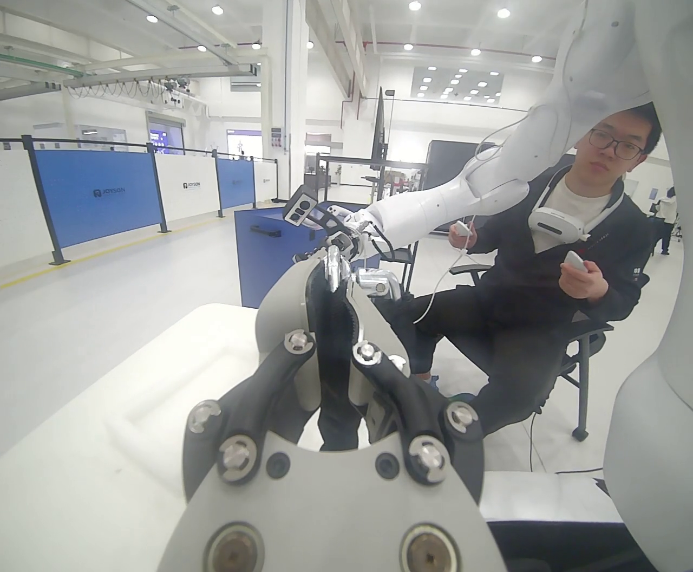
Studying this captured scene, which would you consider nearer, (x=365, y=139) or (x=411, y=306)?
(x=411, y=306)

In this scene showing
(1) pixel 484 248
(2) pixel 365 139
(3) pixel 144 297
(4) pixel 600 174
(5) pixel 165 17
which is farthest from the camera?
(2) pixel 365 139

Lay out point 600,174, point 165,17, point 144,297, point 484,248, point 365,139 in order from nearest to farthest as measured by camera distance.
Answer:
point 600,174 < point 484,248 < point 144,297 < point 165,17 < point 365,139

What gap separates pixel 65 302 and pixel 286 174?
17.684 ft

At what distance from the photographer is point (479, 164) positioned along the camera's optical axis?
50.6 centimetres

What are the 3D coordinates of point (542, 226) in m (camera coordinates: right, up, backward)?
(0.598, 0.172, -0.723)

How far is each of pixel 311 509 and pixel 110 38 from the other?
8785mm

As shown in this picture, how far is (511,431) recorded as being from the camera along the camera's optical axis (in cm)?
113.0

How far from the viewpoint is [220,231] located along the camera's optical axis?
4.135 metres

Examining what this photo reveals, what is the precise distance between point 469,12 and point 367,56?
252.3cm

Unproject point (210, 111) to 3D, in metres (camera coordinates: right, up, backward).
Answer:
(-3.417, 4.750, -6.802)

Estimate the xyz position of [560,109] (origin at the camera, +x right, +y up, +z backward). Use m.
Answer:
(0.338, 0.266, -0.358)

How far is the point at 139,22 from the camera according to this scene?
183.83 inches

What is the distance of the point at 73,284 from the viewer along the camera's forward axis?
7.194 feet

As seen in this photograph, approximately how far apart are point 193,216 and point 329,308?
16.632 ft

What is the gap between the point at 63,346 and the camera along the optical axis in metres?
1.511

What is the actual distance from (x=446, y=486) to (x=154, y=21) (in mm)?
7957

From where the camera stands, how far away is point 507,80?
19.331ft

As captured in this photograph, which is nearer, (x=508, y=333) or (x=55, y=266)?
(x=508, y=333)

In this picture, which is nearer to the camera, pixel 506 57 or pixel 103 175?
pixel 103 175

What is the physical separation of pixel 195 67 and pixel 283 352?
7355 millimetres

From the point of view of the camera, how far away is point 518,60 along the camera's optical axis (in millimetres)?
5603

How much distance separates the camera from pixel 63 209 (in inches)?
94.48
